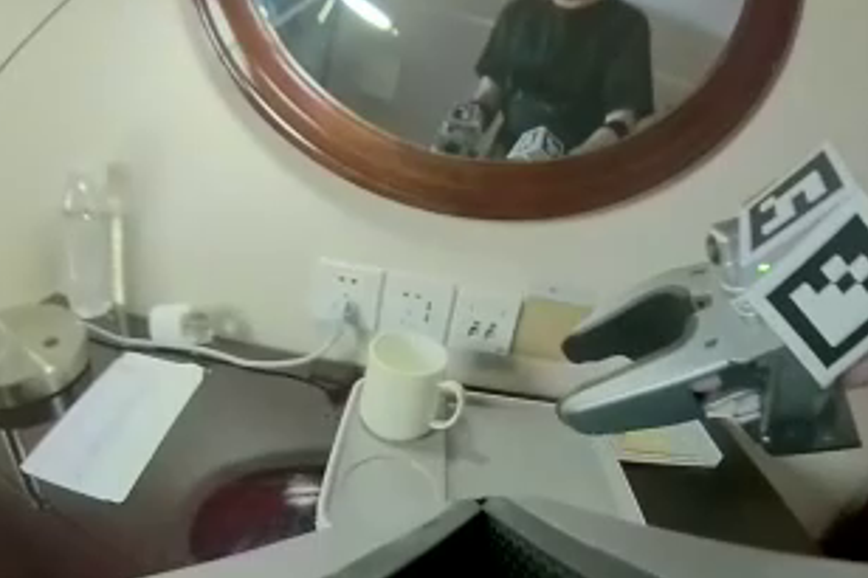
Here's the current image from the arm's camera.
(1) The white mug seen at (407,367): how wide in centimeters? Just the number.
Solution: 9.8
